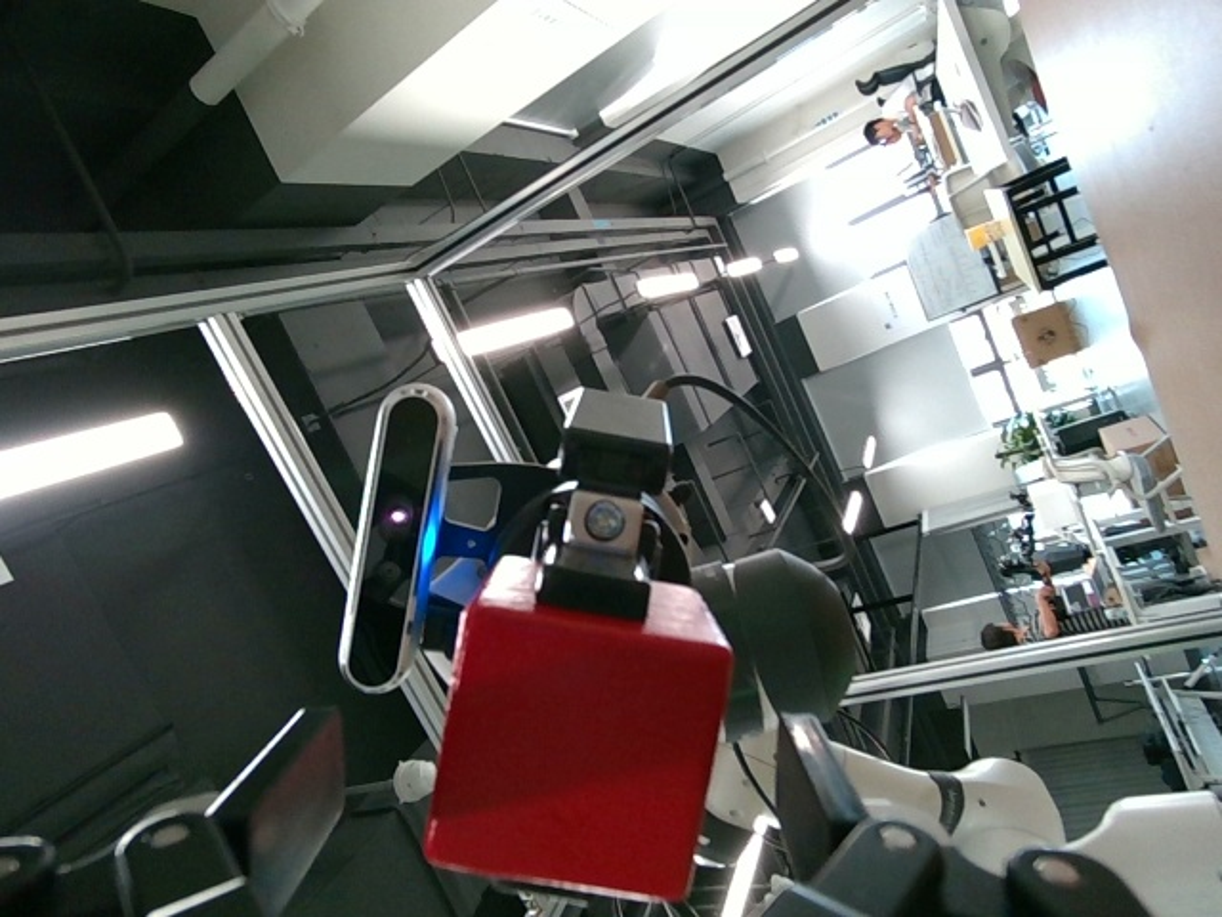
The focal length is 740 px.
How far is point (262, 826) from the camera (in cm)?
11.6
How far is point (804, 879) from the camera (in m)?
0.12
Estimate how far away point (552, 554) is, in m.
0.15
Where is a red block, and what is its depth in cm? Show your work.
Pixel: (583, 721)
Opposite edges: (449, 707), (712, 753)
Span in the image = sqrt((712 - 449)^2 + (753 - 707)^2) = 267 px
Real span ≈ 5.1 cm
Depth = focal length * real span / span in the image = 740 * 5.1 / 267 = 14.1 cm
